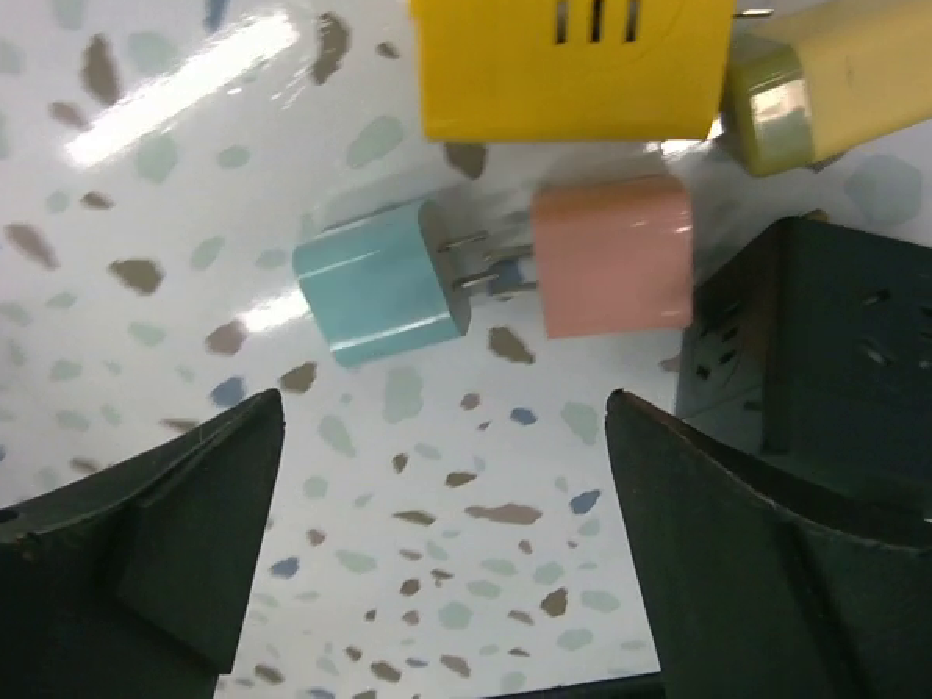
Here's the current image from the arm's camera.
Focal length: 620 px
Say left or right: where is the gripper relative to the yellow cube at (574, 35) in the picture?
Left.
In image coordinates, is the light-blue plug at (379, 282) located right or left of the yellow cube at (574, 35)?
Left.
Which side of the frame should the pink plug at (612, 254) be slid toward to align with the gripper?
Left.
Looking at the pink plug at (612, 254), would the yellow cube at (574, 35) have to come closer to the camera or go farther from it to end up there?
Farther.
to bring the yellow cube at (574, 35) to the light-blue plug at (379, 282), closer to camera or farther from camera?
Farther.
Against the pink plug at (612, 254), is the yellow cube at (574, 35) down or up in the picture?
Up.
